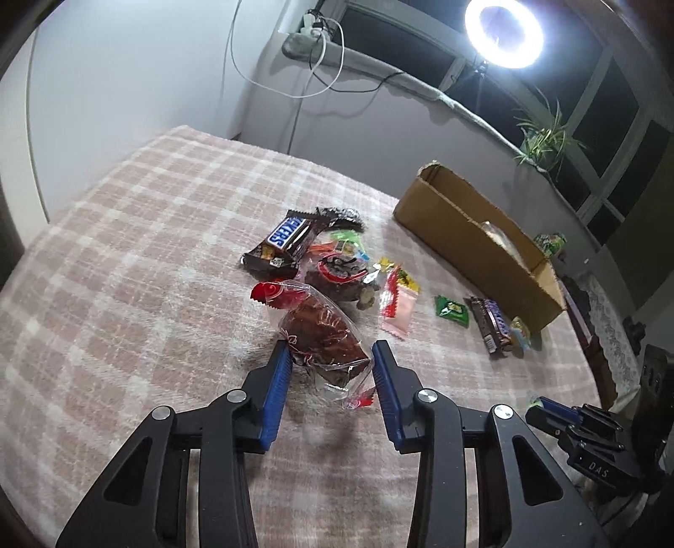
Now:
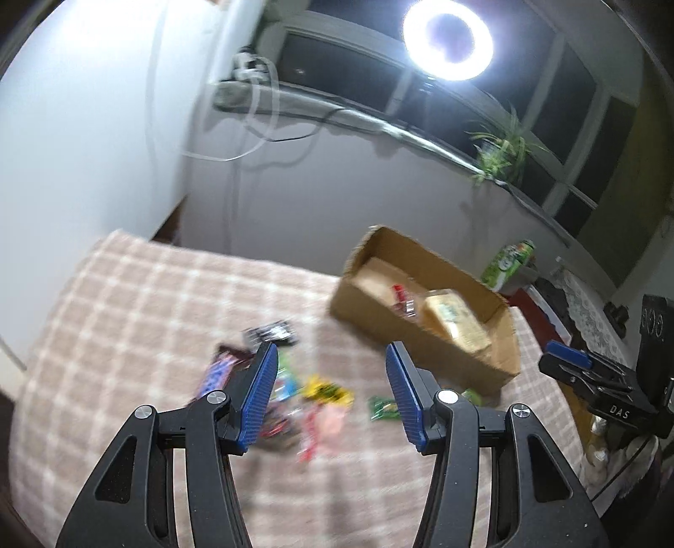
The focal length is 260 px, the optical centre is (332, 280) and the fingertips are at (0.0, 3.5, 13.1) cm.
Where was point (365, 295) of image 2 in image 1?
[435, 195]
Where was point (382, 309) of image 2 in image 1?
[451, 210]
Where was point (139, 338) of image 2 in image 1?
[201, 196]
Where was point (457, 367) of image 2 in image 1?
[511, 284]
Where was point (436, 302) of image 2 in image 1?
[491, 231]
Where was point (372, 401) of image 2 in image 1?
[436, 299]
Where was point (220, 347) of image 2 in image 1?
[291, 213]
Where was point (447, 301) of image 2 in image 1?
[500, 234]
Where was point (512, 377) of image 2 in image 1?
[558, 314]
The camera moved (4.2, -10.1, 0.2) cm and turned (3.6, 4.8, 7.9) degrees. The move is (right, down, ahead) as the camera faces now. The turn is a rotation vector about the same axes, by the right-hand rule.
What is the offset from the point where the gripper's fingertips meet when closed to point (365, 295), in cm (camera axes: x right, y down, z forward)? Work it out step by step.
Same point in image 1: (435, 195)
Lens distortion: too large to triangulate
Depth ≈ 26.1 cm
Right of the camera = (x - centre x) × depth / focal length = (365 - 332) × 26.1 / 260 = 3.3 cm
Down from the camera = (y - centre y) × depth / focal length = (295 - 280) × 26.1 / 260 = 1.5 cm
Offset = (right, down, depth) - fingertips = (3.3, 1.5, 26.1) - (0.0, 3.5, 13.1) = (3.3, -2.0, 13.0) cm
Between the fingers? no
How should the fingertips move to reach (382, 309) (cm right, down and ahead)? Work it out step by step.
Same point in image 1: (451, 210)
Lens distortion: too large to triangulate
Depth ≈ 25.7 cm
Right of the camera = (x - centre x) × depth / focal length = (382 - 332) × 25.7 / 260 = 4.9 cm
Down from the camera = (y - centre y) × depth / focal length = (309 - 280) × 25.7 / 260 = 2.9 cm
Offset = (right, down, depth) - fingertips = (4.9, 2.9, 25.7) - (0.0, 3.5, 13.1) = (4.9, -0.6, 12.6) cm
Between the fingers? no
